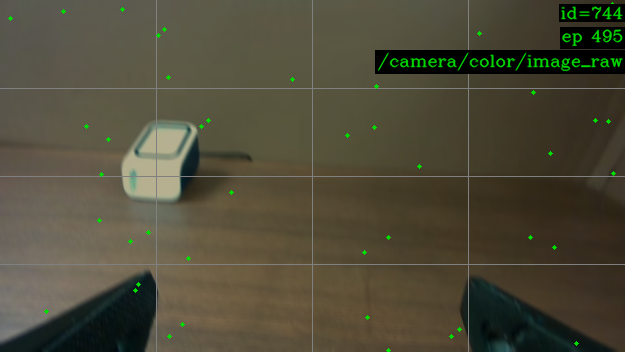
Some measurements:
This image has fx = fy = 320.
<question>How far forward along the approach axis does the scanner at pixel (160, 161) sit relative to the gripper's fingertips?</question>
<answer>36.4cm</answer>
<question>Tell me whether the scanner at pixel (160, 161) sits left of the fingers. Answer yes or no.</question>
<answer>Yes</answer>
